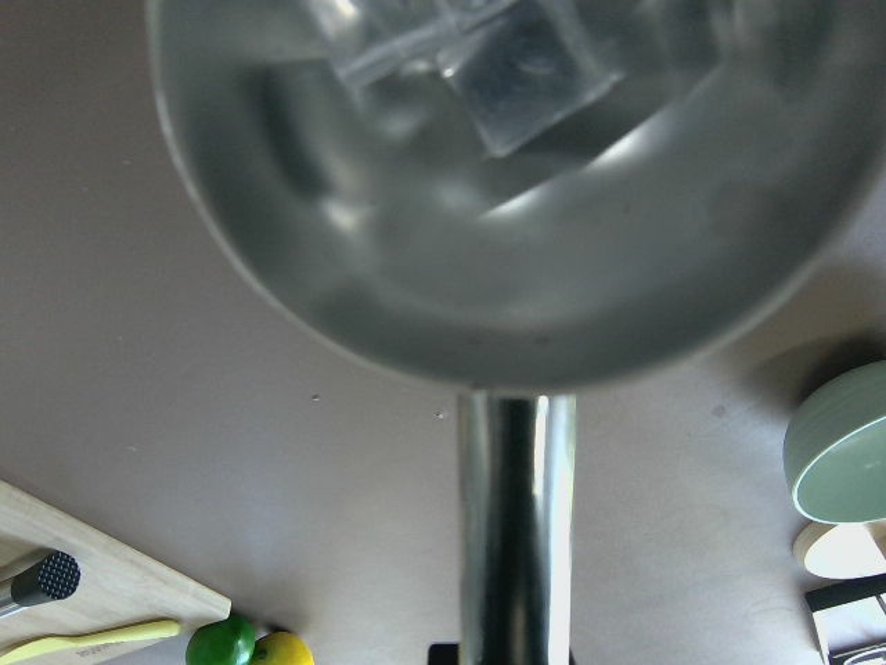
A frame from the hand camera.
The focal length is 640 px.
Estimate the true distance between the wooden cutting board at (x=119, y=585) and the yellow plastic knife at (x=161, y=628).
2.7 inches.
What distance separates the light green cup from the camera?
14.3 inches.
